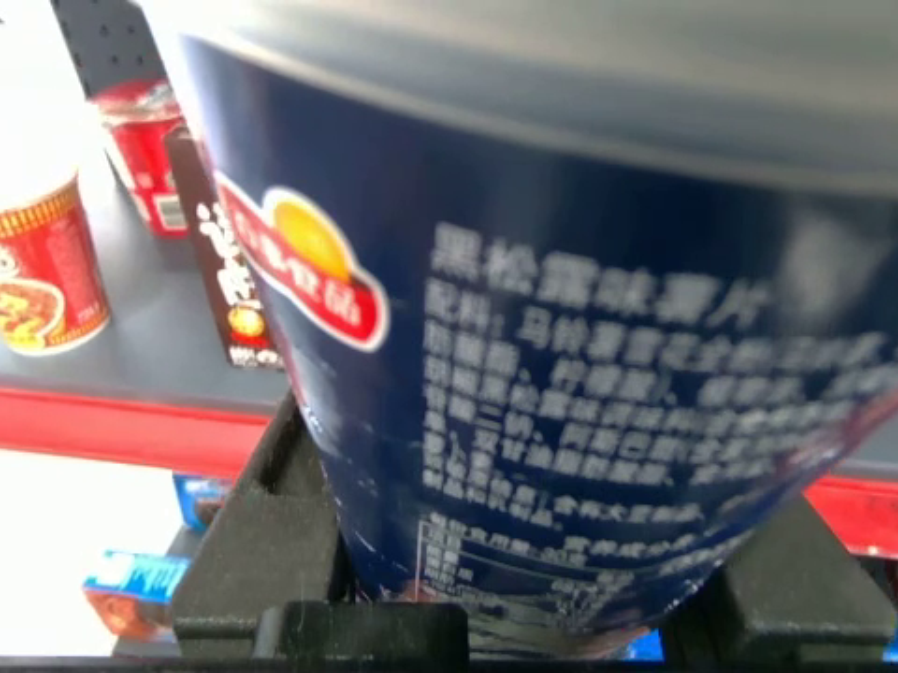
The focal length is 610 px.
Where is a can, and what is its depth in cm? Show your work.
Location: (135, 103)
Opposite edges: (130, 81), (171, 237)
Span in the image = √((171 - 130)² + (237 - 81)²) = 161 px
Actual span ≈ 12.9 cm
Distance = focal length · actual span / span in the image = 610 · 12.9 / 161 = 48.9 cm
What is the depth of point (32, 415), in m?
0.370
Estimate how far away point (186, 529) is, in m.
0.746
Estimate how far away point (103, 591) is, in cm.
59.3
